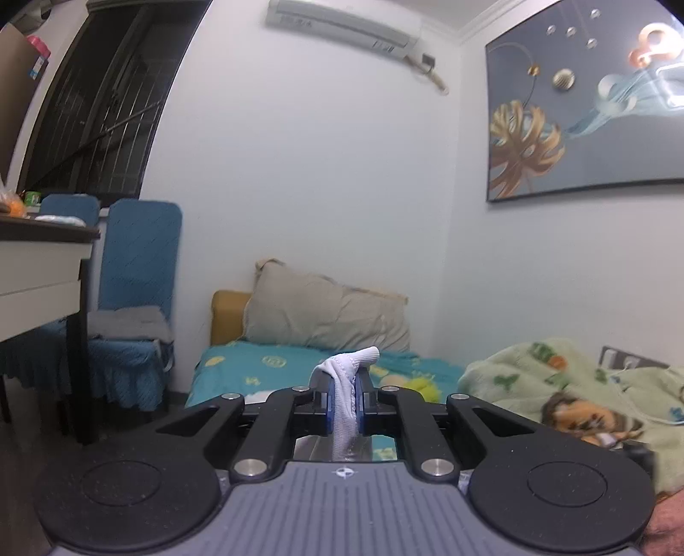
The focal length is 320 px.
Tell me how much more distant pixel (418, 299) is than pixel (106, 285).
1.8ft

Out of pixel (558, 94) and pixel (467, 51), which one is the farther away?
pixel (467, 51)

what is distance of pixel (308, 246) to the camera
4.7ft

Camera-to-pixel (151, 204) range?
3.8ft

